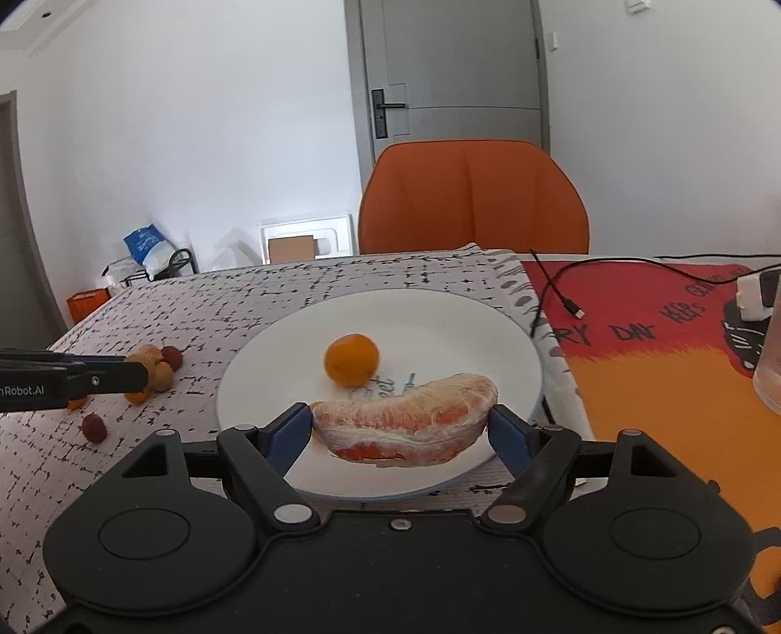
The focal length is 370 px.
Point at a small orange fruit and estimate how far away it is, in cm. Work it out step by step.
Pixel: (351, 362)
Endpoints: (332, 380), (371, 340)
Span in the image = sqrt((371 - 332)**2 + (380 - 340)**2) = 56 px
Actual span ~ 3.8 cm
Distance from the camera = focal length * actual span / span in the image = 370 * 3.8 / 56 = 25.1 cm
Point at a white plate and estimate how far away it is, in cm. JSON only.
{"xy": [429, 335], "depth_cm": 28.5}
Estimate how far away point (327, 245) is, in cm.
172.3
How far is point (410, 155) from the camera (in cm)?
69.8
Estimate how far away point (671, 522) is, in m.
0.044
